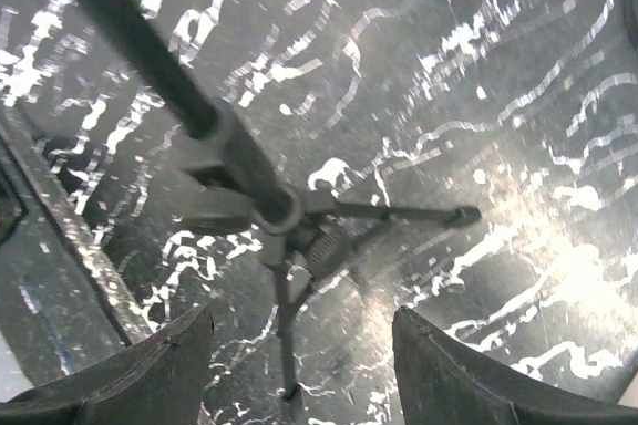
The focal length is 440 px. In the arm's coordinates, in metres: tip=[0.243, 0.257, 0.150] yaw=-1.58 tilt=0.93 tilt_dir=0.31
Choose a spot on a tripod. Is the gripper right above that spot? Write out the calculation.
Tripod: at (242, 196)
Where the gripper would land: (385, 290)
Error right in the picture: about -0.007 m
Error up in the picture: about 0.038 m
Picture right, in the arm's axes = (cos(yaw), sin(yaw)) = (cos(-1.58), sin(-1.58)) = (-0.009, -1.000)
Picture up, in the arm's axes = (-sin(yaw), cos(yaw)) = (1.000, -0.009)
Move = error right * picture right + error up * picture up = -0.007 * (-0.009, -1.000) + 0.038 * (1.000, -0.009) = (0.038, 0.007) m
Goal = tip + move = (0.243, 0.257) + (0.038, 0.007) = (0.281, 0.264) m
Length of the move = sqrt(0.038^2 + 0.007^2) = 0.039 m
Lined up (within 0.02 m)? 0.039 >= 0.02, so no
